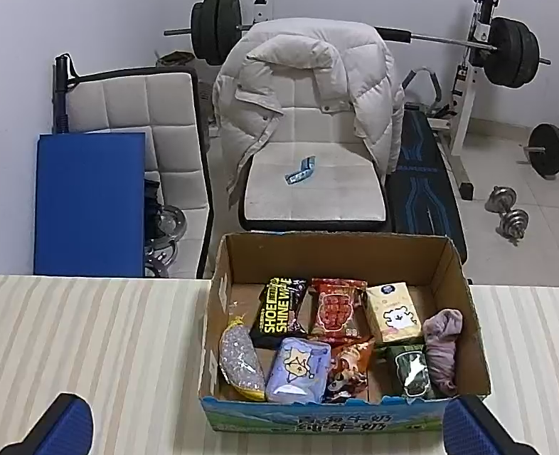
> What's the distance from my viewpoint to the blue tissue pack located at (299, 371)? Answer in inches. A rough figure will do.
Approximately 21 in.
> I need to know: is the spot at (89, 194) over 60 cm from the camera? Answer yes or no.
Yes
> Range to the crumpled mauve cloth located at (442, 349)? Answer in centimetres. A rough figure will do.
The depth is 53 cm.
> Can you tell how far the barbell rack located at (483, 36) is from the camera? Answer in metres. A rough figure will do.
The barbell rack located at (483, 36) sits about 1.68 m away.
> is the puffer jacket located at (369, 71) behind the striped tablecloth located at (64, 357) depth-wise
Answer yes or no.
Yes
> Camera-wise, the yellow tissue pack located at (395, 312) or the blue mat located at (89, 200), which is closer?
The yellow tissue pack is the nearer one.
